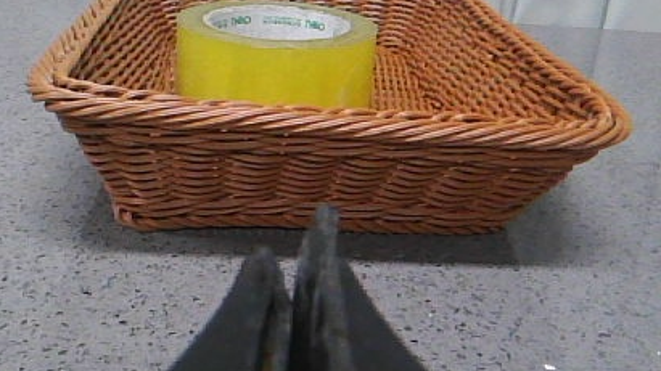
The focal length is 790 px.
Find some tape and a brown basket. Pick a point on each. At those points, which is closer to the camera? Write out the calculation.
Tape: pixel (261, 50), depth ≈ 38.3 cm
Brown basket: pixel (480, 122), depth ≈ 29.6 cm
Depths: 29.6 < 38.3
Closer: brown basket
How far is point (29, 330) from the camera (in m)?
0.266
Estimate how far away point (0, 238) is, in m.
0.319
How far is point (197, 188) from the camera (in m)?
0.315
